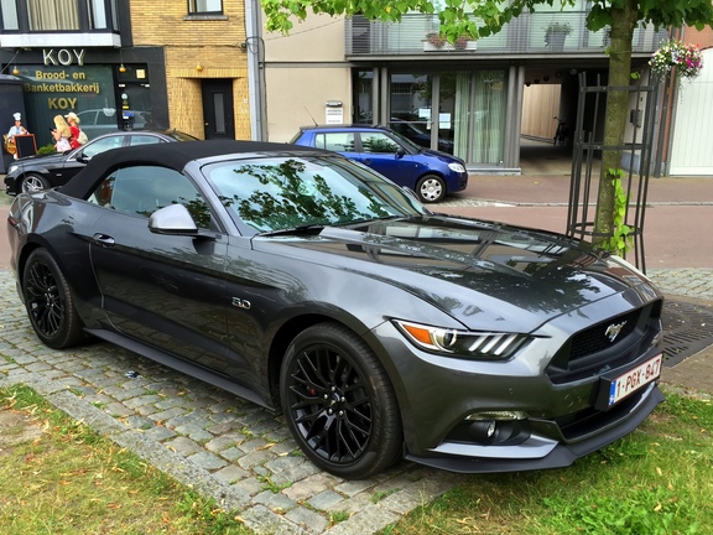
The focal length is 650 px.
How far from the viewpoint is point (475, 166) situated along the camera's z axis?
19.3 m

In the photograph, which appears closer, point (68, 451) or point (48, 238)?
point (68, 451)

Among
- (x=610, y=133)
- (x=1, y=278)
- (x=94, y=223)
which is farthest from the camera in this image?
(x=1, y=278)

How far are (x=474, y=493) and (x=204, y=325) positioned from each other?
1.70m

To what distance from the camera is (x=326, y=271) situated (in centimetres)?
312

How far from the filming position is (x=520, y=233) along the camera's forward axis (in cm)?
400

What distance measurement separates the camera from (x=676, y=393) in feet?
13.5

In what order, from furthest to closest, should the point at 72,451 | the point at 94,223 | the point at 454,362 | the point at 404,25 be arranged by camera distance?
1. the point at 404,25
2. the point at 94,223
3. the point at 72,451
4. the point at 454,362

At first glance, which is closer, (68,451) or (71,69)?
(68,451)

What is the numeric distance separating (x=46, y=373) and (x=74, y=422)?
0.98m

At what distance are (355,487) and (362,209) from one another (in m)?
1.76

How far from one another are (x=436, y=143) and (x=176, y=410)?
642 inches

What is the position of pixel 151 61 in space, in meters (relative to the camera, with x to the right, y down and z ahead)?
(-6.03, -6.07, 19.12)

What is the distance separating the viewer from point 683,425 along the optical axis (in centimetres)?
371

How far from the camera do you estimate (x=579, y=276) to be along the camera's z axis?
3186 millimetres

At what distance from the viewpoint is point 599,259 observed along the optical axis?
3580 mm

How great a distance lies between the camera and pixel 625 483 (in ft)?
10.0

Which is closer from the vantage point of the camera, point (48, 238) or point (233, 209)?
point (233, 209)

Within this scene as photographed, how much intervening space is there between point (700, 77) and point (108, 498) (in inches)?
745

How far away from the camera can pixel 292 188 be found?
403 centimetres

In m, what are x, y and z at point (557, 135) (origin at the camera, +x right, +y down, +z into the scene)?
(8.82, -5.78, 28.57)

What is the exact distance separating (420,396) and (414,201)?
86.8 inches

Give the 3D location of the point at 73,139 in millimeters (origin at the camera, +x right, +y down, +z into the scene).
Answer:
(-6977, -3160, 16007)
